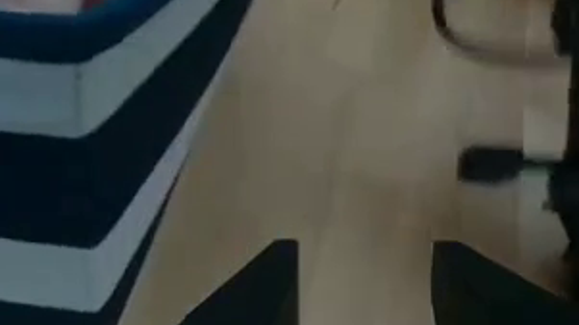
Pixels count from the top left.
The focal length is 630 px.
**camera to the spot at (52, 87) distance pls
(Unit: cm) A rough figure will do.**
13

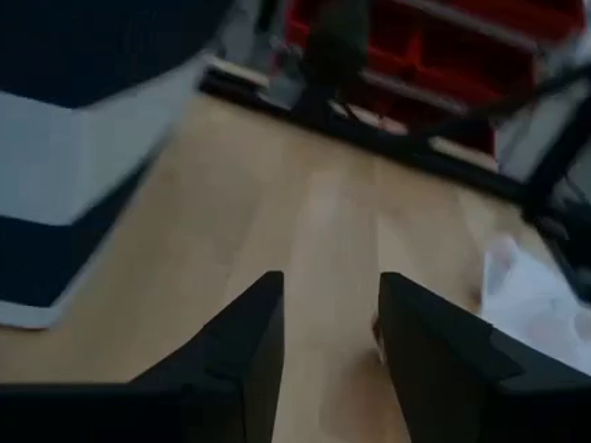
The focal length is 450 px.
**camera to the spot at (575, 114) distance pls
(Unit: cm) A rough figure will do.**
60

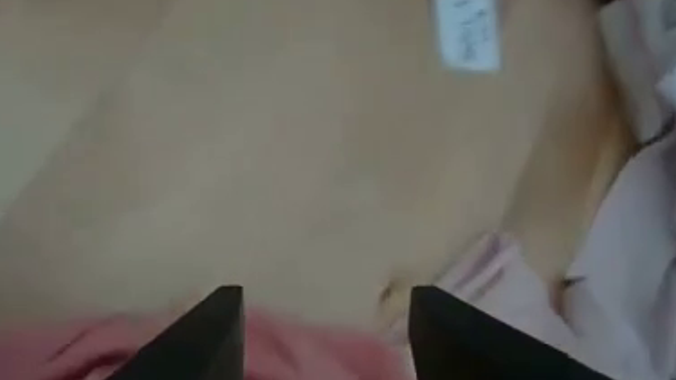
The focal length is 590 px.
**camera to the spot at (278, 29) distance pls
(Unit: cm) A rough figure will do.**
24

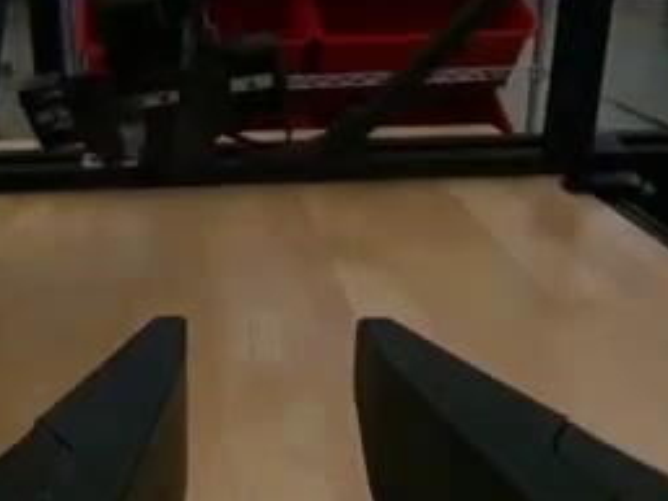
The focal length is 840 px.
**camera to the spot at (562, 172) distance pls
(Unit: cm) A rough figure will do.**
80

